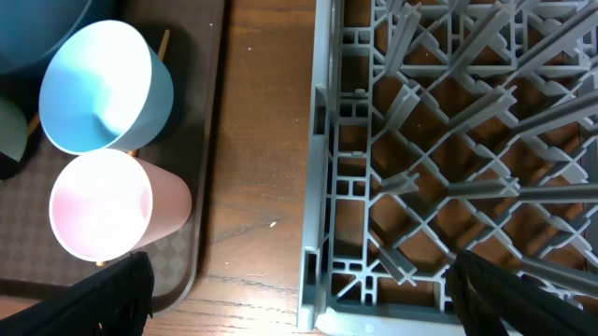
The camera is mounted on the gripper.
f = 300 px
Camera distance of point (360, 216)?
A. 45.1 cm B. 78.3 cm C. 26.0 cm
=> C
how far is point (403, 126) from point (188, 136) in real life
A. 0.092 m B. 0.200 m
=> B
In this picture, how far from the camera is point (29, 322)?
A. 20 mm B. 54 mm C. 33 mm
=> B
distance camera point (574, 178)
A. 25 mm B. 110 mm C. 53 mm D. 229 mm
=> D
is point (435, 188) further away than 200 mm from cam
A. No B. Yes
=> B
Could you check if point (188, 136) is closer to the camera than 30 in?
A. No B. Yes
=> B
